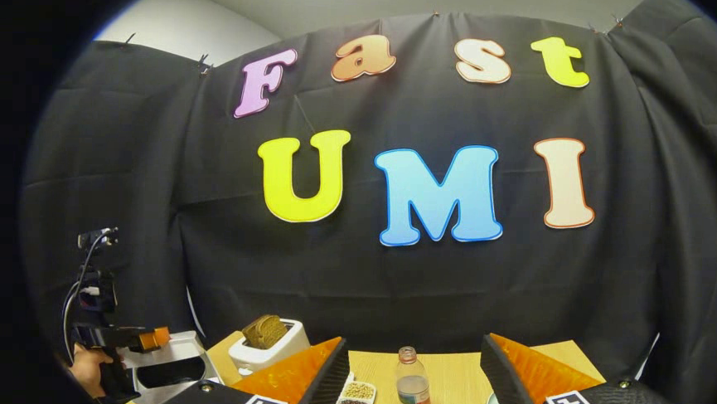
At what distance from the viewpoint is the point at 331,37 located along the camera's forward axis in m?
0.90

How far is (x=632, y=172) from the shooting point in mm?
517

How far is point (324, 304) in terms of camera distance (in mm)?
748

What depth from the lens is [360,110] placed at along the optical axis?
2.628 ft

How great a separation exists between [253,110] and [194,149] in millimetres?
277

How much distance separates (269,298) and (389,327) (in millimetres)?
402

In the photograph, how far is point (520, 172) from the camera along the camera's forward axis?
0.65m

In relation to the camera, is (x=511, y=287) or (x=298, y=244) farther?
(x=298, y=244)

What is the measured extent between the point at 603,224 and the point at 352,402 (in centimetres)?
88.7

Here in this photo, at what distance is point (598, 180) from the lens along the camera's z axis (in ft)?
1.88

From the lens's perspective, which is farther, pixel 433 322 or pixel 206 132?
pixel 206 132

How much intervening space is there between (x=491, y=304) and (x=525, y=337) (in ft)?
0.58

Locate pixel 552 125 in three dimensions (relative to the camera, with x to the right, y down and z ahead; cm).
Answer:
(58.2, -29.5, 64.2)

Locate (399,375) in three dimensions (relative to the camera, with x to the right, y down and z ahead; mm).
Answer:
(54, 325, 354)

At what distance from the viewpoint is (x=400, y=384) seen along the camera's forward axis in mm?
349

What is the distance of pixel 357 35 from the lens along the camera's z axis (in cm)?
87.2
